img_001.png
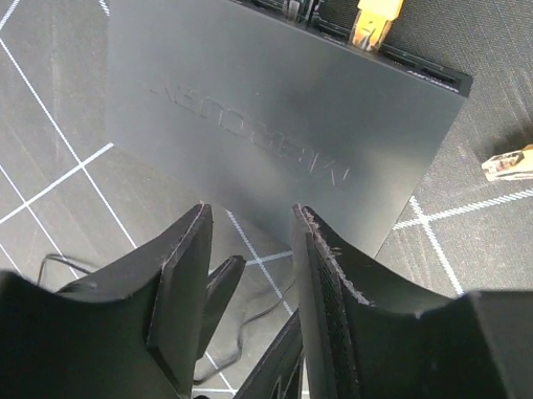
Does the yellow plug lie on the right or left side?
right
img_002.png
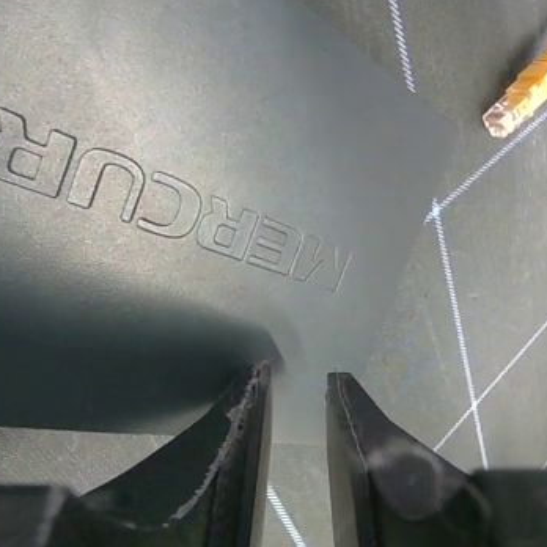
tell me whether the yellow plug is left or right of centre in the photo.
right
